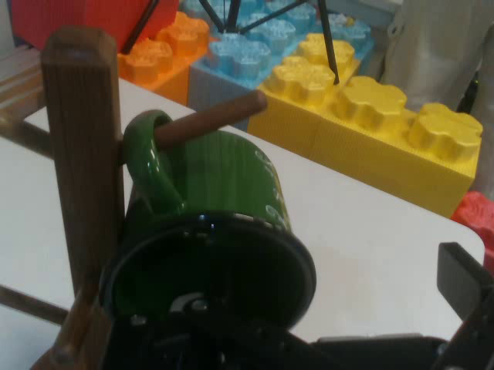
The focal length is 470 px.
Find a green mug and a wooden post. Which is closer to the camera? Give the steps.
Green mug: pixel (206, 186), depth ~ 18.8 cm
Wooden post: pixel (79, 55), depth ~ 14.9 cm
Comparison: 14.9 < 18.8
Closer to the camera: wooden post
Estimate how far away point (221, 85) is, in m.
0.968
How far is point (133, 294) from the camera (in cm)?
20.0
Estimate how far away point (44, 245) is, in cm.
47.4
